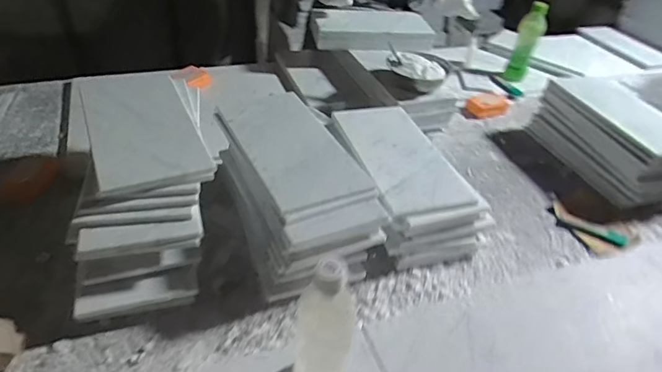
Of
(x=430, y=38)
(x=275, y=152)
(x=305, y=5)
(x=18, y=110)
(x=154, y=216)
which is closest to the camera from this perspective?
(x=154, y=216)

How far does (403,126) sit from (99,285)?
1.932ft

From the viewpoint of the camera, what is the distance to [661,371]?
0.626m

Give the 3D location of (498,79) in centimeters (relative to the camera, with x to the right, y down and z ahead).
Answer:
(49.4, -31.6, 137.2)

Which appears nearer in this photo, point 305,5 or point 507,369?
point 507,369

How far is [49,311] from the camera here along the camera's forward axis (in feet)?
2.166

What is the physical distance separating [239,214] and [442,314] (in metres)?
0.353

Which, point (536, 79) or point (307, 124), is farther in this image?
point (536, 79)

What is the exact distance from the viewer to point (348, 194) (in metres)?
0.668

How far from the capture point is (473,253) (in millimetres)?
766

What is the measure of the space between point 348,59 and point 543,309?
0.748 metres

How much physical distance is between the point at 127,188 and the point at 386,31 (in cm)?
78.8

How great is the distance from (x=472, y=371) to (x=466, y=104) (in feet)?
2.385

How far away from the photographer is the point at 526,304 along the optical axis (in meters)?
0.714

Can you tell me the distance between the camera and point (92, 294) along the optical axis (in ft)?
1.999

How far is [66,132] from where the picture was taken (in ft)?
3.190

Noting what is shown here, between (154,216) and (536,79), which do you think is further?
(536,79)

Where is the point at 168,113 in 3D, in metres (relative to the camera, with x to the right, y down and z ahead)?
(-0.265, -0.119, 0.757)

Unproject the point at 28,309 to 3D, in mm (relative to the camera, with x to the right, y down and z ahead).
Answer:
(-424, 173, 650)

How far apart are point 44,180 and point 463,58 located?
117.9cm

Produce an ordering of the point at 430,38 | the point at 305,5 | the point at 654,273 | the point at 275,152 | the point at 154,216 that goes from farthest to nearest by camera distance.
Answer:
the point at 305,5 > the point at 430,38 > the point at 654,273 > the point at 275,152 > the point at 154,216

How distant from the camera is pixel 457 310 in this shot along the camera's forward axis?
0.697 m

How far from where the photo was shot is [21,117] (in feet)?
3.311
